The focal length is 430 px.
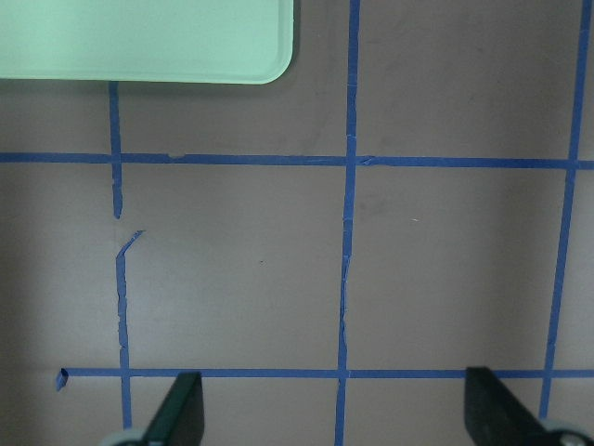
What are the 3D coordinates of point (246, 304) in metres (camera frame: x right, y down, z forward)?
(-0.057, 0.087, 0.473)

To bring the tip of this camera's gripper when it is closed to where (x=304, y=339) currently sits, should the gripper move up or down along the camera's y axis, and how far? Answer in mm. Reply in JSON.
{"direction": "down", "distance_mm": 70}

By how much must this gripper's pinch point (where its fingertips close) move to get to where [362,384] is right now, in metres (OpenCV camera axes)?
(0.061, 0.124, 0.330)

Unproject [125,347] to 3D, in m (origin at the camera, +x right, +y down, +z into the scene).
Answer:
(-0.191, 0.136, 0.478)

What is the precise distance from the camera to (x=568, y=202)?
0.464m

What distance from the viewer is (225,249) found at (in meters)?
0.464

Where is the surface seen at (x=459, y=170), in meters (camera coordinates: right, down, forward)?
(0.171, -0.057, 0.457)

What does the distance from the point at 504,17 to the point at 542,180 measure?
17.3 centimetres

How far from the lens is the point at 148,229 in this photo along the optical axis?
459 mm

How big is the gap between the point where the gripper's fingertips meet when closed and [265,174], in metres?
0.316

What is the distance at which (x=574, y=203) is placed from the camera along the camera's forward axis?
465mm

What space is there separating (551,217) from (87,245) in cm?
50.1

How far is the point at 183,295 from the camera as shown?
1.544ft

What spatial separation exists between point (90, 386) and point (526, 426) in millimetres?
492

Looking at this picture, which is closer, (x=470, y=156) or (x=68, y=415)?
(x=470, y=156)

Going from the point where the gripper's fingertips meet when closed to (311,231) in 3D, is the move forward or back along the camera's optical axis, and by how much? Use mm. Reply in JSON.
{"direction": "forward", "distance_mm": 303}

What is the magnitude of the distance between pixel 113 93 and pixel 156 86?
0.044 metres

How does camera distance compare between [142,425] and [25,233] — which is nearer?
[25,233]

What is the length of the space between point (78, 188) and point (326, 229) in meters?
0.264

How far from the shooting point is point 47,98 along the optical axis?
0.436 m

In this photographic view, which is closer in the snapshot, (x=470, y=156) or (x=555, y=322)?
(x=470, y=156)

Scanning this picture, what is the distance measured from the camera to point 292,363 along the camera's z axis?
485mm

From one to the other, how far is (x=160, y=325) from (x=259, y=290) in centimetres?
11.7

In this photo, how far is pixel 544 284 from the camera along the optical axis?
1.567ft

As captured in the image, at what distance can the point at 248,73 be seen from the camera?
43.5 cm
